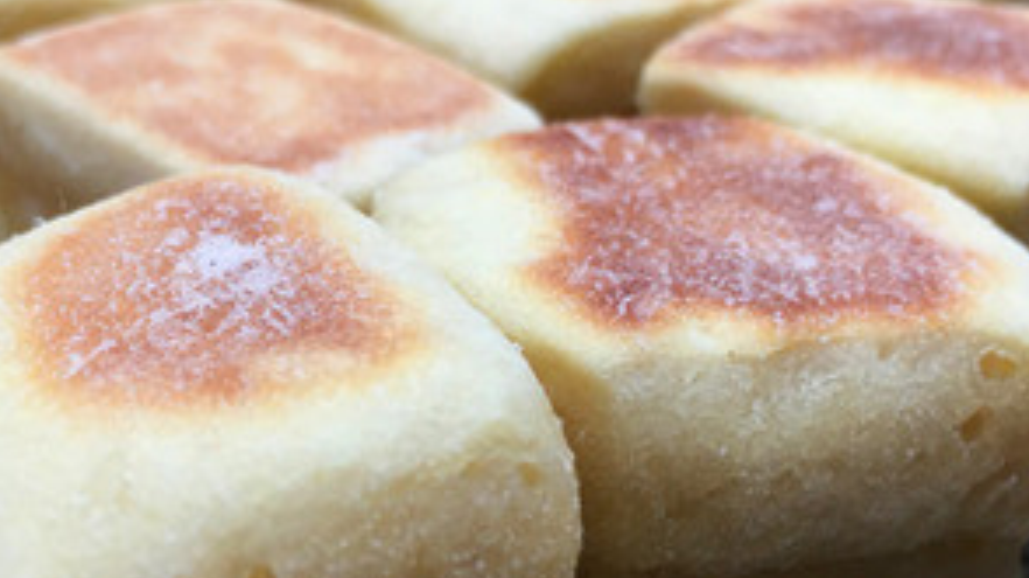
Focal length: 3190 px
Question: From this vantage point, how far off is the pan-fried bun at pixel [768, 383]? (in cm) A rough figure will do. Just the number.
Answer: 17

